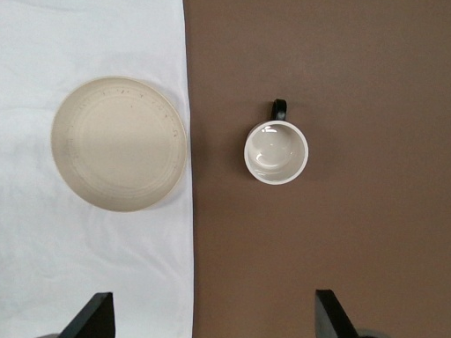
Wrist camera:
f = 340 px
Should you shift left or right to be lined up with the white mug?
right
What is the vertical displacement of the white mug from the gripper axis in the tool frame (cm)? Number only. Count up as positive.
+4.3
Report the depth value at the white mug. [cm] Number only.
59.1
